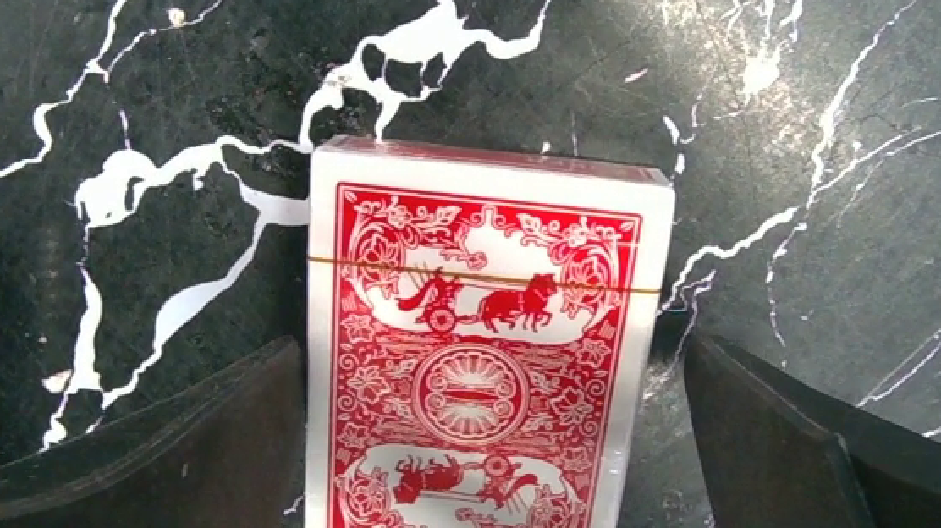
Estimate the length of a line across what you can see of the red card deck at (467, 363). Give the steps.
True size ≈ 6.4 cm
Endpoints: (308, 348), (638, 381)
Size in the image = √((638 - 308)² + (381 - 348)²) = 332 px
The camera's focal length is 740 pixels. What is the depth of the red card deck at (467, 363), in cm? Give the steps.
Distance from the camera = focal length · true size / size in the image = 740 · 6.4 / 332 = 14.3 cm
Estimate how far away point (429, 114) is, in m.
0.144
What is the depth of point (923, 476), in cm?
7.2
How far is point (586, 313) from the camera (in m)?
0.137
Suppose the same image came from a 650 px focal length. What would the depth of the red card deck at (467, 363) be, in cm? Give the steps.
Distance from the camera = focal length · true size / size in the image = 650 · 6.4 / 332 = 12.5 cm
